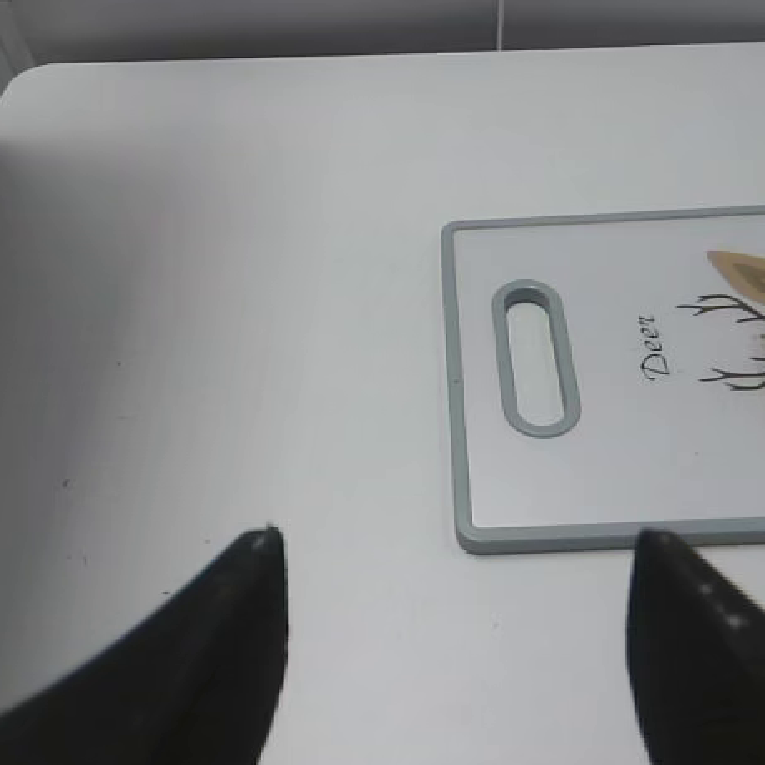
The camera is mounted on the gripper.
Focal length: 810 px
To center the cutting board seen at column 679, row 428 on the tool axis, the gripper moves 4.5 in to the right and 3.9 in down.
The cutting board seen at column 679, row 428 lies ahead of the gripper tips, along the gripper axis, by 10.9 in.
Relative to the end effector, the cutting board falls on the right.
